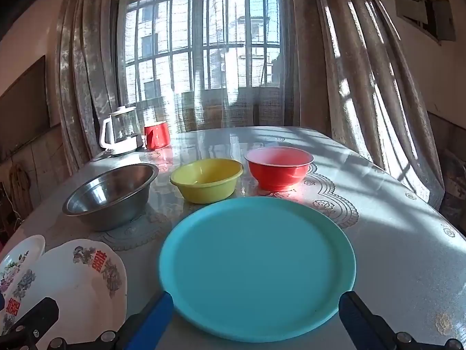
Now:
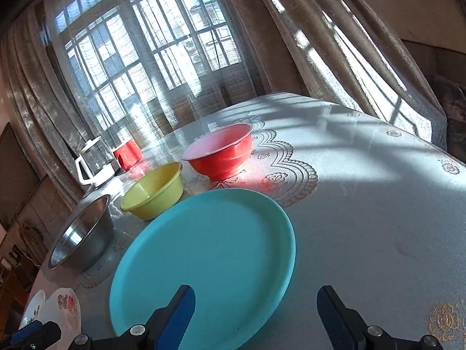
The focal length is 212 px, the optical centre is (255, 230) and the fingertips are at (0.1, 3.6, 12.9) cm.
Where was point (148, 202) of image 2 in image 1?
[206, 187]
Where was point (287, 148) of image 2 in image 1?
[330, 184]
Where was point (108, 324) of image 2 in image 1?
[154, 286]
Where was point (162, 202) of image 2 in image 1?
[217, 192]
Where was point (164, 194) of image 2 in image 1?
[223, 186]
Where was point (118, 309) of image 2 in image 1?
[168, 276]
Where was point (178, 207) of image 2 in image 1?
[237, 202]
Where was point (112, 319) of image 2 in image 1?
[162, 282]
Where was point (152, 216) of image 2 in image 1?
[202, 201]
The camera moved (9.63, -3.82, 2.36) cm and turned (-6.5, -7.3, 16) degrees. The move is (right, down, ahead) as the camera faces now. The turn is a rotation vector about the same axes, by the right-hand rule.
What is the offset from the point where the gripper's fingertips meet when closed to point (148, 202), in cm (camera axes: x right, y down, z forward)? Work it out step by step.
Match in image 1: (206, 187)
Lens distortion: too large to triangulate
Estimated depth ≈ 25.3 cm
Right of the camera ≈ -14.2 cm
Down from the camera ≈ -3.6 cm
From the fingertips = (right, down, depth) - fingertips = (-14.2, -3.6, 25.3) - (0.1, 3.6, 12.9) = (-14.3, -7.2, 12.4) cm
Would closing now pinch that exact spot? no
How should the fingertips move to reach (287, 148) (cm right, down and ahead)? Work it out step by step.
Match in image 1: (330, 184)
Lens distortion: small
Without the rotation = (330, 184) rotated by (6.5, 7.3, -16) degrees = (344, 130)
Disparity in x = 344 - 287 = 57 px
Pixels from centre = 344 - 255 = 89 px
Depth = (focal length * move right - pixels from centre * move ahead) / disparity = (212 * 9.63 - 89 * 2.36) / 57 = (2041.56 - 210.04) / 57 = 1831.52 / 57 = 32.1 cm
Right of the camera ≈ 5.2 cm
Down from the camera ≈ -13.1 cm
From the fingertips = (right, down, depth) - fingertips = (5.2, -13.1, 32.1) - (0.1, 3.6, 12.9) = (5.1, -16.7, 19.2) cm
Would closing now pinch that exact spot? no
